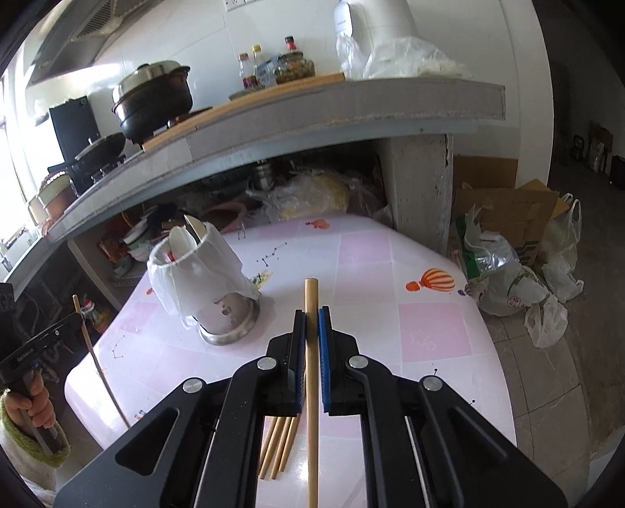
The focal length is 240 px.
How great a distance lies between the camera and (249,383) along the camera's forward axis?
6.8cm

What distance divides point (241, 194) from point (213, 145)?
1.855 ft

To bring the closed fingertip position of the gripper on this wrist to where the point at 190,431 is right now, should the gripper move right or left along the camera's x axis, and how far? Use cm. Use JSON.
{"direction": "left", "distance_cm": 3.4}

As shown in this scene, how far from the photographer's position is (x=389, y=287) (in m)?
0.366

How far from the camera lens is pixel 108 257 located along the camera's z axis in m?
0.902

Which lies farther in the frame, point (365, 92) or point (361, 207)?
point (361, 207)

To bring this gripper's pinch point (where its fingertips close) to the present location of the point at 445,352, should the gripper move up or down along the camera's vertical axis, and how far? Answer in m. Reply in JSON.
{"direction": "down", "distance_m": 0.084}

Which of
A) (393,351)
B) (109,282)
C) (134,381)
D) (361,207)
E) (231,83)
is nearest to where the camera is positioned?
(393,351)

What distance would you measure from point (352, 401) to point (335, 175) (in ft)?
2.120

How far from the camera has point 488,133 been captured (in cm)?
72.0

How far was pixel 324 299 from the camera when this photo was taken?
1.244ft

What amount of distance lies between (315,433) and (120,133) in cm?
116.8

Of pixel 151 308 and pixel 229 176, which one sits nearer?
pixel 151 308

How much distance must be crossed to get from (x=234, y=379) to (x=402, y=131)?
451 mm

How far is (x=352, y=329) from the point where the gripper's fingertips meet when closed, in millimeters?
213

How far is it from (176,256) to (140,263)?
79.1 cm

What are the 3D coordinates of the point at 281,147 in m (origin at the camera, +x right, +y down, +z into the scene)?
(-0.054, -0.207, 0.417)

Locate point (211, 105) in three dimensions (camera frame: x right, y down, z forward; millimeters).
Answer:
(-412, -641, 803)

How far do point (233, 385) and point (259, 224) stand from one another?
0.604 m

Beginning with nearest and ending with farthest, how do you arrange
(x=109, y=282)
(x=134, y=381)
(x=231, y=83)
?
1. (x=134, y=381)
2. (x=231, y=83)
3. (x=109, y=282)

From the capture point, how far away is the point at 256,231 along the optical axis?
0.591 meters

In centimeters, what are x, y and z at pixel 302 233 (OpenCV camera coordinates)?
(-1.7, -5.6, 54.2)

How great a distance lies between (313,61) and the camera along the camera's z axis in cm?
66.4

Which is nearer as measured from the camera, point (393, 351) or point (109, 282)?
point (393, 351)

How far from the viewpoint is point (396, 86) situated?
0.290 m

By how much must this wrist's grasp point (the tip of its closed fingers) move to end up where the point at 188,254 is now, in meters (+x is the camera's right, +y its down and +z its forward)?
(-0.148, -0.041, 0.136)

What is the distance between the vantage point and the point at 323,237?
0.510 metres
